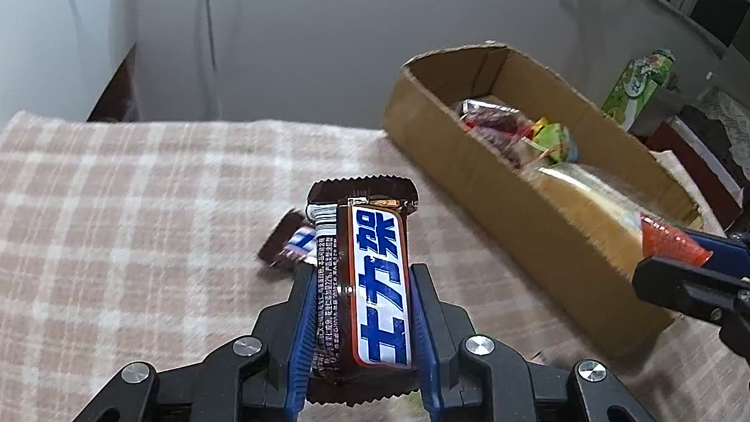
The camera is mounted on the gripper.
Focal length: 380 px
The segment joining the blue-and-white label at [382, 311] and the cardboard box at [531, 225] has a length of 0.144m.
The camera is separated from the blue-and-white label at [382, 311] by 0.098m.
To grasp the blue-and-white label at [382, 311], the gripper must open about 0.015m.
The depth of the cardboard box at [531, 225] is 0.207m.
